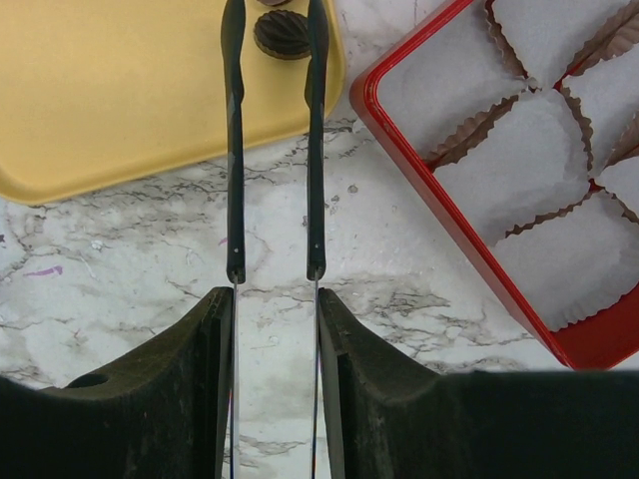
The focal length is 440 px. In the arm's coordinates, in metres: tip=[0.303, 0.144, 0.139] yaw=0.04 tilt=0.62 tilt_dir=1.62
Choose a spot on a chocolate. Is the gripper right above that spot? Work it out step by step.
Chocolate: pixel (281, 27)
Spot straight below the gripper: (284, 222)
Gap right in the image ~ 0.000 m
Gap up in the image ~ 0.107 m
Image right, in the arm's axes = (cos(yaw), sin(yaw)) = (cos(0.04), sin(0.04)) = (0.999, 0.040)
Image up, in the arm's axes = (-sin(yaw), cos(yaw)) = (-0.040, 0.999)
Move = gap right * image right + gap up * image up = 0.000 * (0.999, 0.040) + 0.107 * (-0.040, 0.999) = (-0.004, 0.107) m
New position = tip + move = (0.303, 0.144) + (-0.004, 0.107) = (0.299, 0.251) m
Distance to move = sqrt((-0.004)**2 + 0.107**2) = 0.107 m
Lined up (within 0.02 m)? 0.107 >= 0.02, so no
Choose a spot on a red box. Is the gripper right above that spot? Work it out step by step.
Red box: pixel (595, 343)
Spot straight below the gripper: (284, 222)
Gap right in the image ~ 0.176 m
Gap up in the image ~ -0.062 m
Image right, in the arm's axes = (cos(yaw), sin(yaw)) = (cos(0.04), sin(0.04)) = (0.999, 0.040)
Image up, in the arm's axes = (-sin(yaw), cos(yaw)) = (-0.040, 0.999)
Move = gap right * image right + gap up * image up = 0.176 * (0.999, 0.040) + (-0.062) * (-0.040, 0.999) = (0.178, -0.055) m
New position = tip + move = (0.303, 0.144) + (0.178, -0.055) = (0.481, 0.089) m
Distance to move = sqrt(0.178**2 + (-0.055)**2) = 0.186 m
Lined up (within 0.02 m)? 0.186 >= 0.02, so no
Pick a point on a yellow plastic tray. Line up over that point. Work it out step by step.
Yellow plastic tray: pixel (78, 82)
Spot straight below the gripper: (284, 222)
Gap right in the image ~ -0.116 m
Gap up in the image ~ 0.083 m
Image right, in the arm's axes = (cos(yaw), sin(yaw)) = (cos(0.04), sin(0.04)) = (0.999, 0.040)
Image up, in the arm's axes = (-sin(yaw), cos(yaw)) = (-0.040, 0.999)
Move = gap right * image right + gap up * image up = -0.116 * (0.999, 0.040) + 0.083 * (-0.040, 0.999) = (-0.119, 0.078) m
New position = tip + move = (0.303, 0.144) + (-0.119, 0.078) = (0.184, 0.222) m
Distance to move = sqrt((-0.119)**2 + 0.078**2) = 0.142 m
Lined up to begin with (within 0.02 m)? 0.142 >= 0.02, so no
